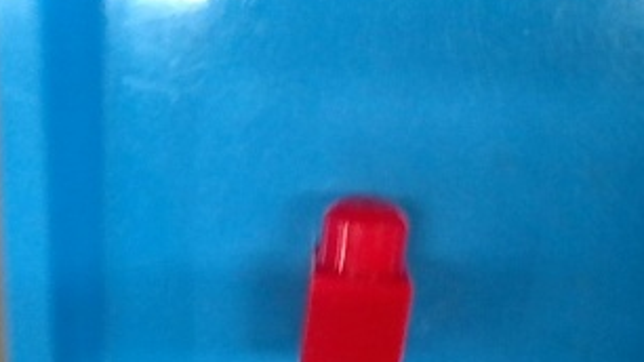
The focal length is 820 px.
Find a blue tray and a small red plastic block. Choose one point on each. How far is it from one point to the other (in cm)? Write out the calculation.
Blue tray: pixel (602, 22), depth ≈ 25.3 cm
Small red plastic block: pixel (358, 302), depth ≈ 24.6 cm
Difference in the image plane ≈ 11.5 cm
Depth difference = 25.3 - 24.6 = 0.7 cm
Total distance = sqrt(difference in the image plane^2 + depth difference^2) = sqrt(11.5^2 + 0.7^2) = 11.5 cm
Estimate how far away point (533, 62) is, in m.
0.257
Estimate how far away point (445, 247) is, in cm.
27.5
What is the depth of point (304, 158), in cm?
26.4
